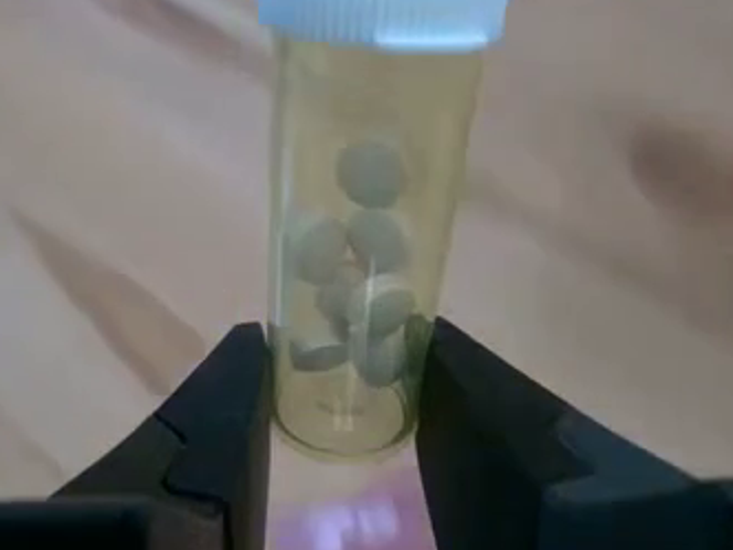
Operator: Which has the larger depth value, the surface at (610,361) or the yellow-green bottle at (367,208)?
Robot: the surface at (610,361)
